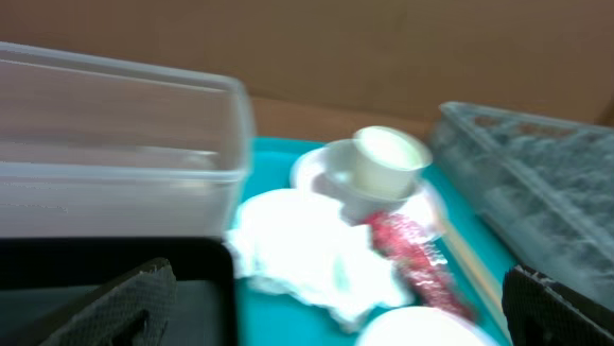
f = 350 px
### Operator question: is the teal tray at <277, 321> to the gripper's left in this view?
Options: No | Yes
Yes

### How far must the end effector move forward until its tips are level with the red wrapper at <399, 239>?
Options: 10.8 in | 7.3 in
7.3 in

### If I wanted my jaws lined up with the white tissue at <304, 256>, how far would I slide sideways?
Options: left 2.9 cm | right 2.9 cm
left 2.9 cm

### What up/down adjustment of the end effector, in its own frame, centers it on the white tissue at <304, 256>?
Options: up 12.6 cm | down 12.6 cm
down 12.6 cm

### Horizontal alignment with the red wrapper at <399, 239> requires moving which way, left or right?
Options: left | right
right

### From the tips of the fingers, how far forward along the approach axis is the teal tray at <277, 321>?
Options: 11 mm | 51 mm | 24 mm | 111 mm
111 mm

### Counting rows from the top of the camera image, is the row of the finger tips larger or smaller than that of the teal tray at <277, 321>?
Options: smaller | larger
smaller

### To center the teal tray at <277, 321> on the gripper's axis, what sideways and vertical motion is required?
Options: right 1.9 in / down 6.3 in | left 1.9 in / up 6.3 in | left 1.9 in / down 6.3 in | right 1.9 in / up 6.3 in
left 1.9 in / down 6.3 in

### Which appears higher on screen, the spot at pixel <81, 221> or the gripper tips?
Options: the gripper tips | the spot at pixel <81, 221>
the spot at pixel <81, 221>

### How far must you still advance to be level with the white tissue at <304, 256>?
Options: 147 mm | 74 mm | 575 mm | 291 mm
147 mm

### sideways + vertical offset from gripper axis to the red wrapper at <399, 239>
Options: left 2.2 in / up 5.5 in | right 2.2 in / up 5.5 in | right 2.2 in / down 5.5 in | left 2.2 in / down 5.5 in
right 2.2 in / down 5.5 in

